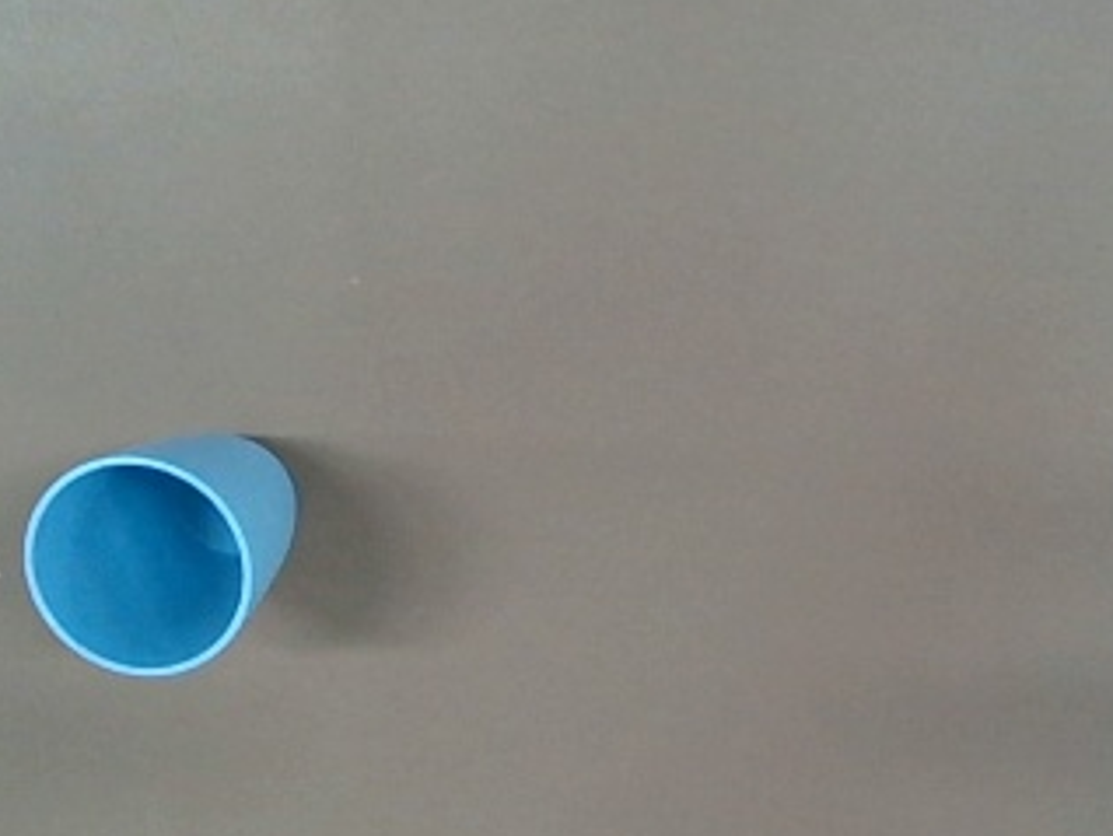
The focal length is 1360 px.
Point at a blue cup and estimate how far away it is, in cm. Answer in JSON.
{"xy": [162, 540], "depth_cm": 54.4}
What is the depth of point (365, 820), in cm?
60.3
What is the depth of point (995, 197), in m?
0.526
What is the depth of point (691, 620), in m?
0.575
